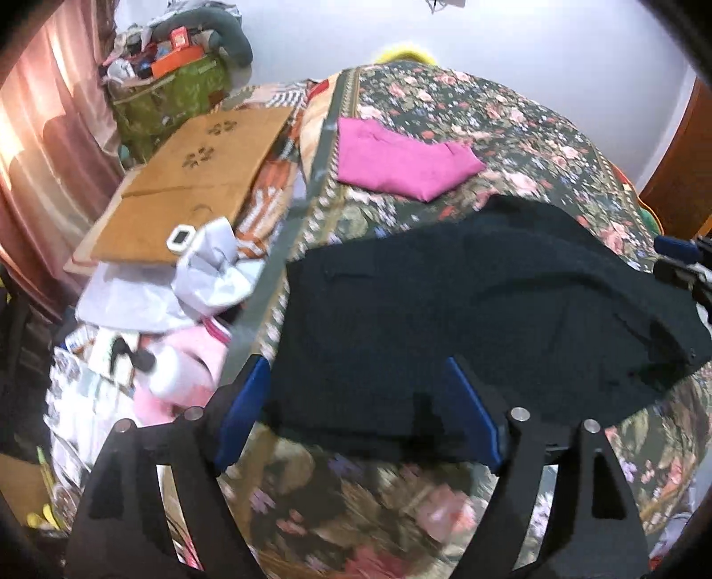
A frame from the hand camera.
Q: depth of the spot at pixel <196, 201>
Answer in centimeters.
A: I'd say 39.2cm.
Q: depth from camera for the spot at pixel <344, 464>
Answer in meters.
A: The camera is 0.156m from the spot at pixel <344, 464>.
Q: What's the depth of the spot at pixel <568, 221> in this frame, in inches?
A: The depth is 9.8in.
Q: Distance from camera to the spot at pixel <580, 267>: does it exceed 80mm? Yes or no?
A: Yes
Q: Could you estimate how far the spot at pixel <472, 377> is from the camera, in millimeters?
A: That's 94mm.
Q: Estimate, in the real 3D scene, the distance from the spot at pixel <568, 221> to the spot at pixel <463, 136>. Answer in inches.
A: ~14.5in
